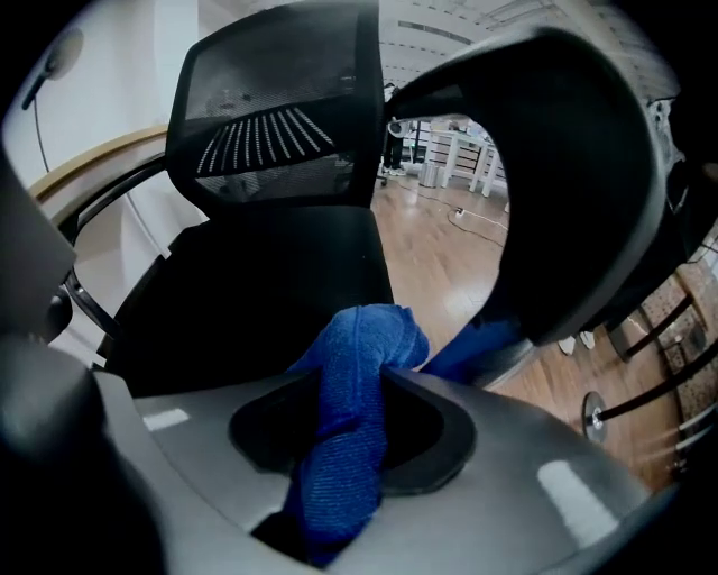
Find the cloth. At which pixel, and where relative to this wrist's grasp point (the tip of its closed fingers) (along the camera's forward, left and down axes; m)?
(348,416), offset (-0.039, -0.003, 0.008)

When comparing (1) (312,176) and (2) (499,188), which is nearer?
(1) (312,176)

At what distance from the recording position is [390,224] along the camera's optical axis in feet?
4.08

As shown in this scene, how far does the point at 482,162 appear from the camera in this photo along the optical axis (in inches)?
70.11

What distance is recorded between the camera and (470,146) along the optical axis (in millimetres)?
1801

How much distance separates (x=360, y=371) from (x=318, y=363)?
28mm

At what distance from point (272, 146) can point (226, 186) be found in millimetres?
153

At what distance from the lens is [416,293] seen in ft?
2.57

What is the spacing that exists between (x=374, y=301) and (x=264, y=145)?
0.36 meters

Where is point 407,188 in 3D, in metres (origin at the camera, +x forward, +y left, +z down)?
(1.897, -0.634, -1.203)

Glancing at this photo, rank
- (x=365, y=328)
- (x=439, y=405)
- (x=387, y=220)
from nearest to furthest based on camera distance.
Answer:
(x=439, y=405), (x=365, y=328), (x=387, y=220)

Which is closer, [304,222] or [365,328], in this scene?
[365,328]

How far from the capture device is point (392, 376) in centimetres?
8.1

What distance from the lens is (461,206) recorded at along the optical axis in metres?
1.59

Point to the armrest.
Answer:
(112, 193)

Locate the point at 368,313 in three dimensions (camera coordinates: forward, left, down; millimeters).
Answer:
(117, -8, 20)

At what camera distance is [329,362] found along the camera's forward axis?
8.8cm

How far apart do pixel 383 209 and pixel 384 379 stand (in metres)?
1.54

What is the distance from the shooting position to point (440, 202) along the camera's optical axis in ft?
5.27
